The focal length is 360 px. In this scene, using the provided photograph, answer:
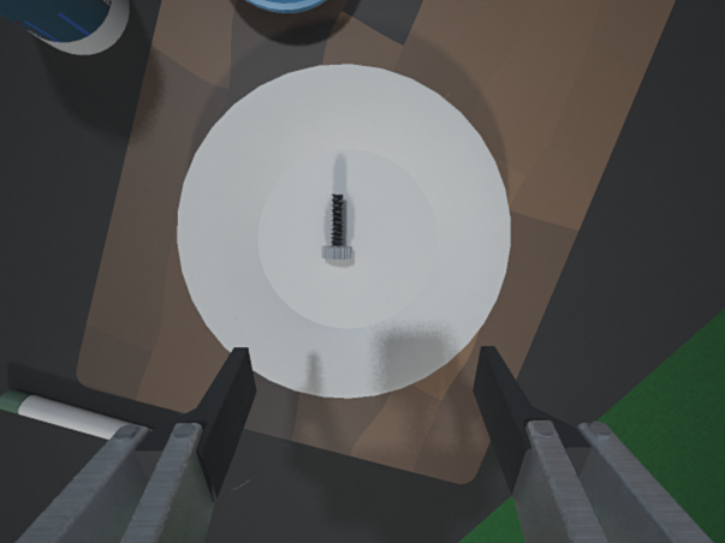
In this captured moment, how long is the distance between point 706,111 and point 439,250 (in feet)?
0.654

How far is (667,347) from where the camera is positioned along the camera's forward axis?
258 mm

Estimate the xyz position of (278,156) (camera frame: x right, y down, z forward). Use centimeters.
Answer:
(-5.0, -6.8, 21.6)

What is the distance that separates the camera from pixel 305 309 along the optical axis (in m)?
0.235

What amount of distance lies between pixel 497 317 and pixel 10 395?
1.048 feet

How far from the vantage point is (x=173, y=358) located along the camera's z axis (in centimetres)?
24.0

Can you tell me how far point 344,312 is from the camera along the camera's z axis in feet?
0.777

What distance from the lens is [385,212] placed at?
0.748 ft

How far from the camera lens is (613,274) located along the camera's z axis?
0.810 feet

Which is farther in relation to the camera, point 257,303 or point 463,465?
point 463,465

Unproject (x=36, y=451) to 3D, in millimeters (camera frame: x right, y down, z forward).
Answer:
(-220, 122, 246)

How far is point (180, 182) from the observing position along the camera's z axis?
0.733 ft

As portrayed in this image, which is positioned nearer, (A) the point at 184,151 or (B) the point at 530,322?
(A) the point at 184,151

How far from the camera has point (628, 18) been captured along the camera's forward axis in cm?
22.1

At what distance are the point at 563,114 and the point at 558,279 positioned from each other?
0.108m

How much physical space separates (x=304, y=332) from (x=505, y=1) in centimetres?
23.8

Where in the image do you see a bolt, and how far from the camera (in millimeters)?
(337, 243), 217 millimeters

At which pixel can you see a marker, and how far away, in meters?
(60,413), 0.232 meters

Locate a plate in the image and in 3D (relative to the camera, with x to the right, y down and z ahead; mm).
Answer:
(392, 222), at (19, -31, 229)
